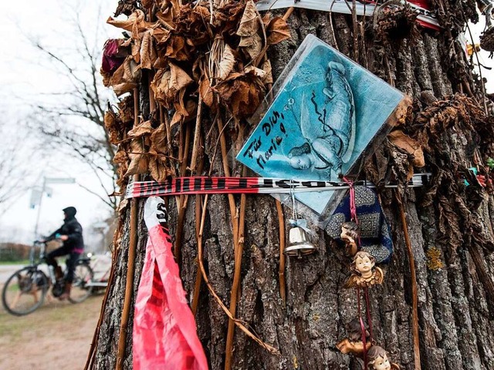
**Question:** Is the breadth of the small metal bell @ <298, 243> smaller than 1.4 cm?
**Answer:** nope

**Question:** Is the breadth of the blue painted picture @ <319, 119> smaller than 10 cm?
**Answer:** nope

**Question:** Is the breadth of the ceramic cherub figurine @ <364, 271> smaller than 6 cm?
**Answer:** yep

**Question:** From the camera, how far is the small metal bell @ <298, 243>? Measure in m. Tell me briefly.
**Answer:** Looking through the camera, the small metal bell @ <298, 243> is about 0.601 m away.

